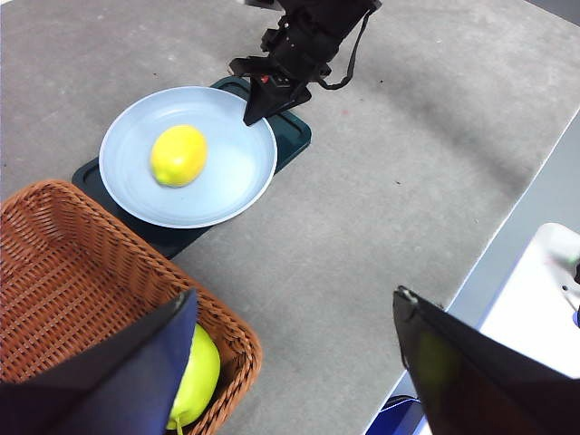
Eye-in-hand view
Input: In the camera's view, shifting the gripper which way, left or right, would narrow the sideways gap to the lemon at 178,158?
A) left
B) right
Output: A) left
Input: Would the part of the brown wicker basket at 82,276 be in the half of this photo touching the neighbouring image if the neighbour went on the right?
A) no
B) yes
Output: A) no
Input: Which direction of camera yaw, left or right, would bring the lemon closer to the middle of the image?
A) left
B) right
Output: A) left
